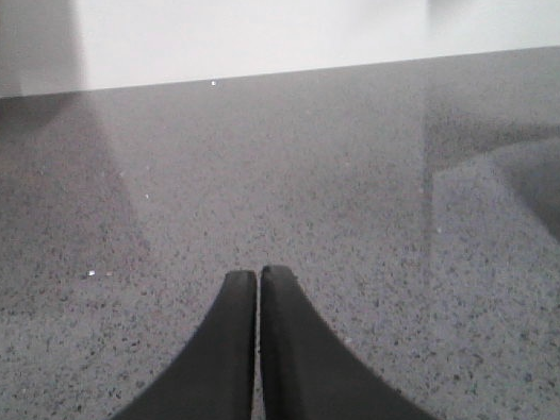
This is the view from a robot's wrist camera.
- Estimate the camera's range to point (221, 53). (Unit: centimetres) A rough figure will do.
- 62 cm
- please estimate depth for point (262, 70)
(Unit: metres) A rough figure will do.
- 0.63 m
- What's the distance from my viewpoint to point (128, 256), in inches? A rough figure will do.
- 12 in
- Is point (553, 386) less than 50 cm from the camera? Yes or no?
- yes
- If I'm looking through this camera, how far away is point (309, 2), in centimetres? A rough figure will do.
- 59 cm
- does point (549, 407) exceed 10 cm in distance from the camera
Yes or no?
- yes
